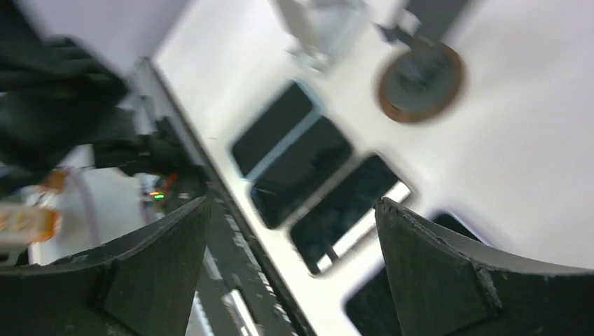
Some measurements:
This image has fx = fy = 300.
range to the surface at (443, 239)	9.1 cm.
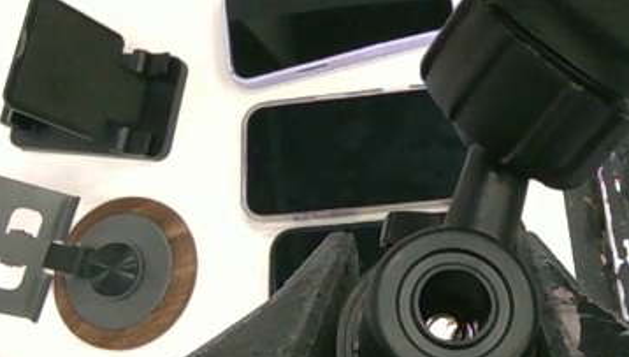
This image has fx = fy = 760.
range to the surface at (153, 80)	51.5 cm.
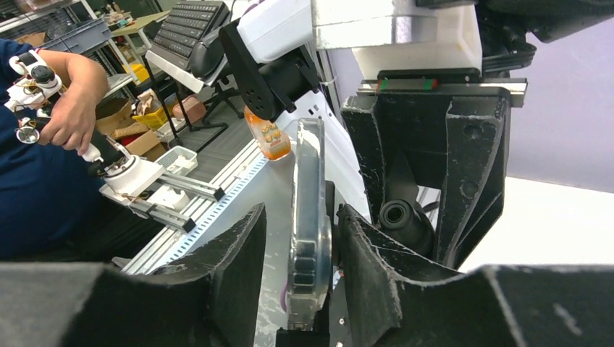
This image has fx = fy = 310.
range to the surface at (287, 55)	38.9 cm.
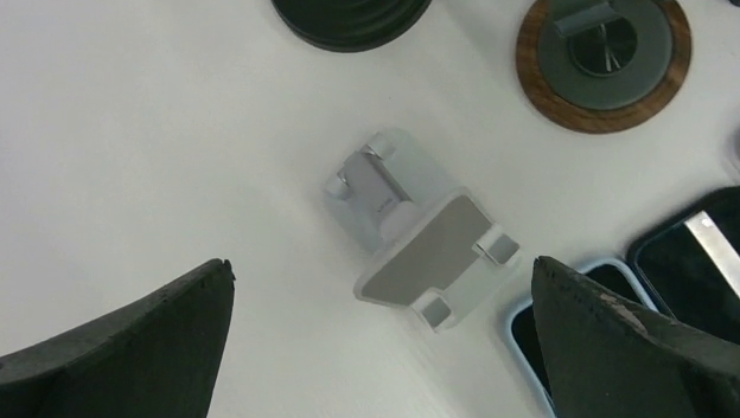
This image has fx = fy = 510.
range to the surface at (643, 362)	8.2 cm.
